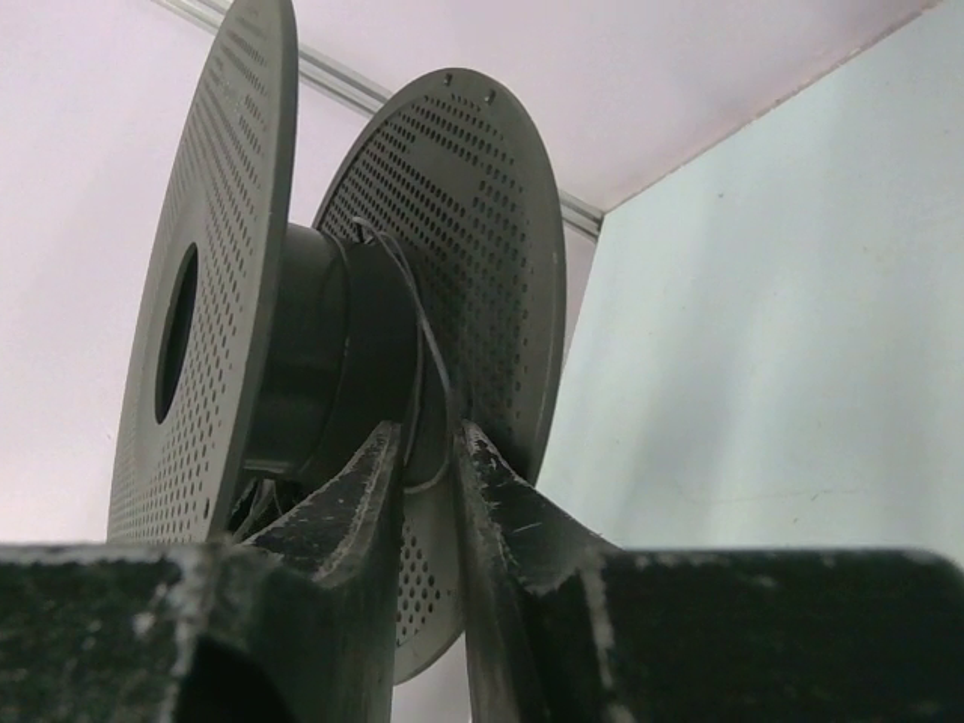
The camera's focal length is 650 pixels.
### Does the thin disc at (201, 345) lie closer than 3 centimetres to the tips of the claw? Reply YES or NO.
NO

